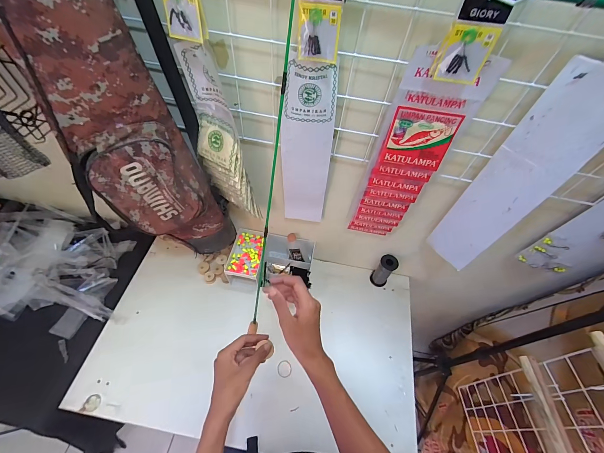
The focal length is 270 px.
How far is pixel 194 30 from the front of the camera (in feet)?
1.18

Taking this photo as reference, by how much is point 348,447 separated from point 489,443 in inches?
27.18

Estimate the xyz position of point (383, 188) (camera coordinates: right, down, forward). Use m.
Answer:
(0.158, -0.073, 0.529)

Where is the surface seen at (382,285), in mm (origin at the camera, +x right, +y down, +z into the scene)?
(242, 177, 823)

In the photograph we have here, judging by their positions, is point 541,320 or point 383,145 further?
point 541,320

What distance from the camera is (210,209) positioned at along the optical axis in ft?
2.09

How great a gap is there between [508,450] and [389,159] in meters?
0.84

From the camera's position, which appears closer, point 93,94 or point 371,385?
point 93,94

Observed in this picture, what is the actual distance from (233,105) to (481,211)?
1.593 ft

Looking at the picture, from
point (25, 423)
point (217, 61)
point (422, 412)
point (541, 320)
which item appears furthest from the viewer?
point (422, 412)

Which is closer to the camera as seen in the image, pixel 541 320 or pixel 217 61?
pixel 217 61

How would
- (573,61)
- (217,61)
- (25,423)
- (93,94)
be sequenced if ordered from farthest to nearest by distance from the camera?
(25,423) > (217,61) > (93,94) > (573,61)

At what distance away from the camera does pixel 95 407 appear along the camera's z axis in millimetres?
627

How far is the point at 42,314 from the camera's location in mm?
711

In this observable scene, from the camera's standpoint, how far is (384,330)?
76.8 centimetres

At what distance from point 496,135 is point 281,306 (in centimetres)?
43.5

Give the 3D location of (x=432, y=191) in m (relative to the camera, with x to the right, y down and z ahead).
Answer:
(0.275, -0.073, 0.576)

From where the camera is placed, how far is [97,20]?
33.6 cm

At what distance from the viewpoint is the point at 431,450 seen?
1.06 metres

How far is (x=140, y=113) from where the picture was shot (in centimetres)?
42.4

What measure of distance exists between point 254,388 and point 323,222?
17.57 inches

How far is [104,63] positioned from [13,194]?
0.85 meters

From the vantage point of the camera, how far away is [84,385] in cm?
64.4
